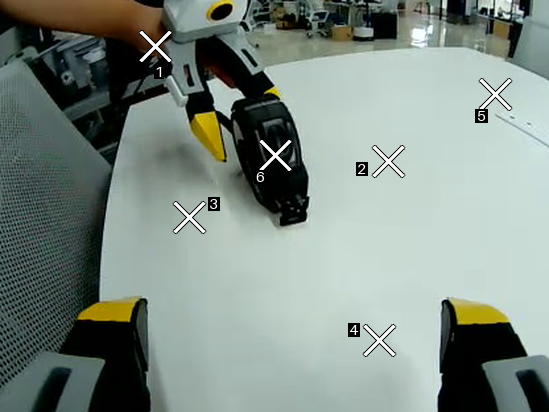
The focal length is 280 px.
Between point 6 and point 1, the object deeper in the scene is point 1.
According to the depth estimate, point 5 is 408 millimetres from the camera.
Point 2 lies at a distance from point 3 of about 208 millimetres.
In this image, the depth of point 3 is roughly 247 millimetres.
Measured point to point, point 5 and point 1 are 610 millimetres apart.
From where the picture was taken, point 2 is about 277 millimetres away.
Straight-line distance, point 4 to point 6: 150 millimetres.
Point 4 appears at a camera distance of 149 millimetres.
